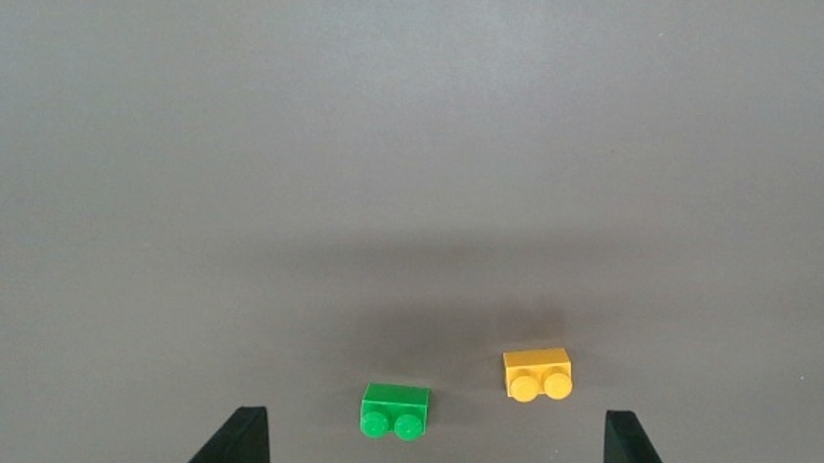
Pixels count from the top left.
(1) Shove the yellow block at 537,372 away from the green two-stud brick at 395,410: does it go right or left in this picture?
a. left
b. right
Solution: b
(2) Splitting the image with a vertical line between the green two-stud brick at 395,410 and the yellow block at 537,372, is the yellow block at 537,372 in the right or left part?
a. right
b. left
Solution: a
